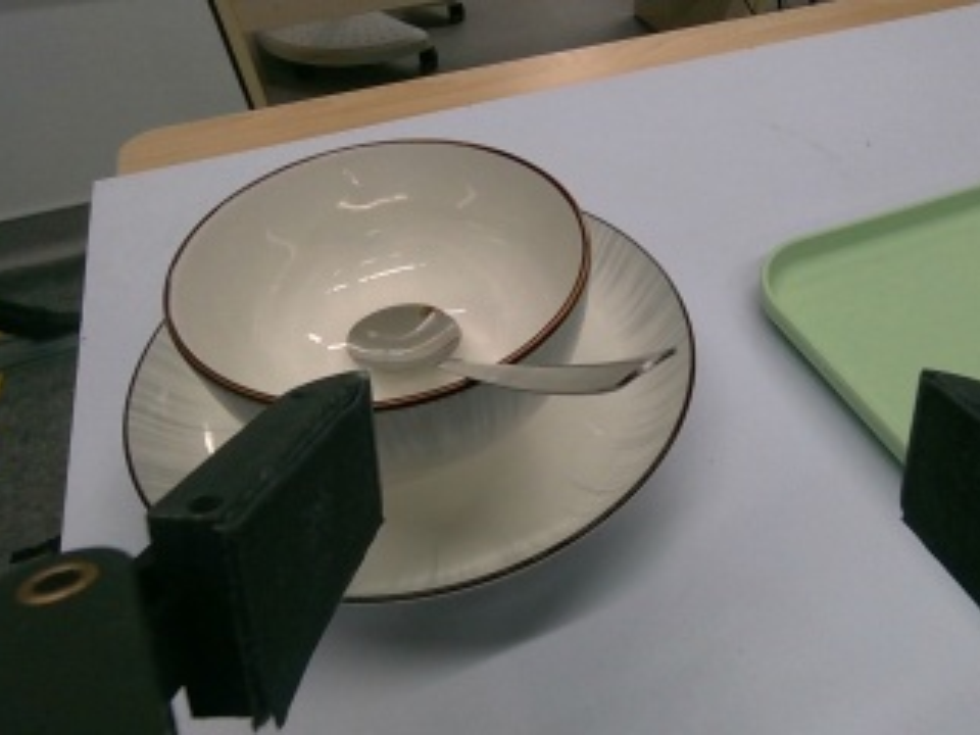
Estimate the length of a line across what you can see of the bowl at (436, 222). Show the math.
Physical size ≈ 11.3 cm
Edge pixels: (165, 293), (587, 234)
Size in the image = √((587 - 165)² + (293 - 234)²) = 426 px
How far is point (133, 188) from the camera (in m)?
0.329
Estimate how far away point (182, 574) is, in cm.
6.2
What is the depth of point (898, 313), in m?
0.267
